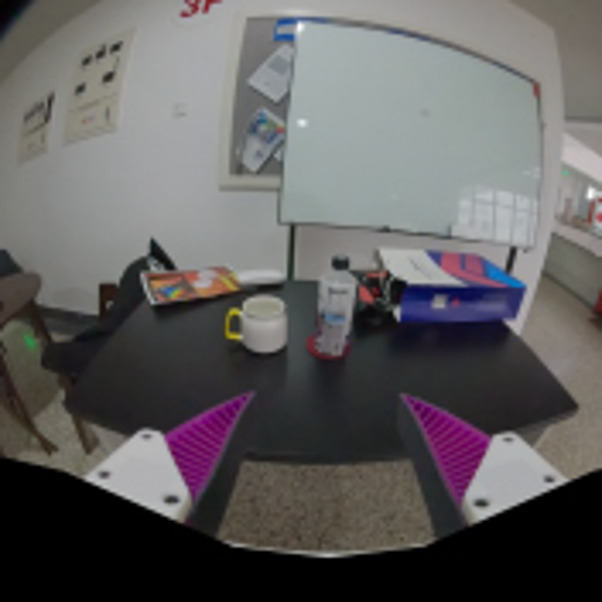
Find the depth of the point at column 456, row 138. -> I'd estimate 37.6 inches.
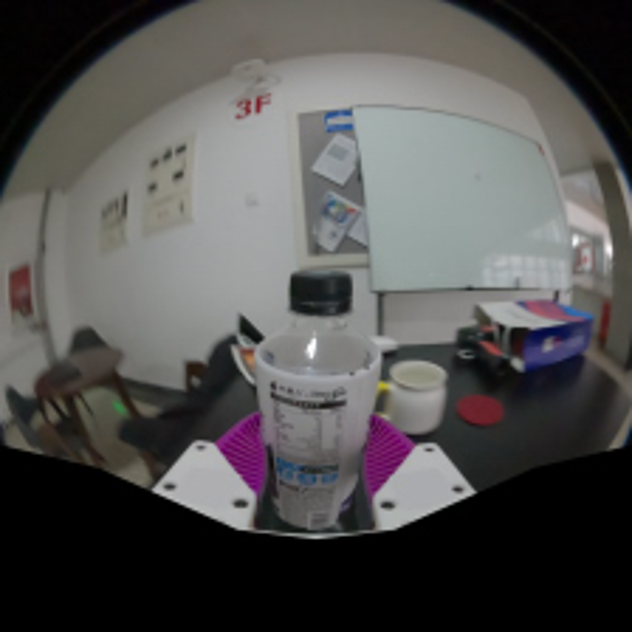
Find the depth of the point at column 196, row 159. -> I'd estimate 51.2 inches.
